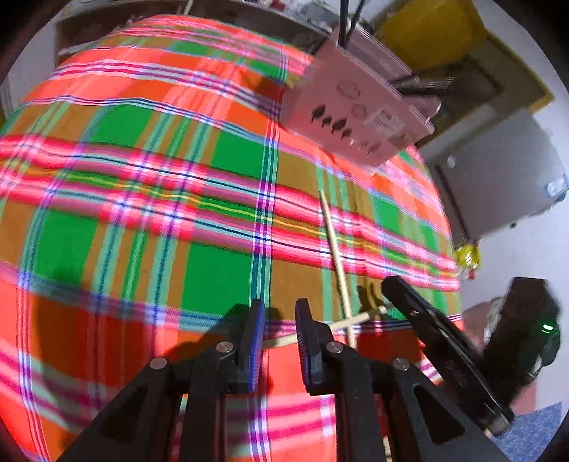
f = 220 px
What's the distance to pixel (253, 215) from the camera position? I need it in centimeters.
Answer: Approx. 15.7 cm.
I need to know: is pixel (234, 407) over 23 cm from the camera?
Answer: No.
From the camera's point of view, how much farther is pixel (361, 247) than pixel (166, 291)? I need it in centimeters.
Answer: Approx. 9.3 cm.
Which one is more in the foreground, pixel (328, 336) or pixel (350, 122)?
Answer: Pixel (328, 336).
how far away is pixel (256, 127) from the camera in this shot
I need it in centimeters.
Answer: Approx. 18.7 cm.
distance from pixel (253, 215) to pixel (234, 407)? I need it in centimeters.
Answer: Approx. 13.1 cm.
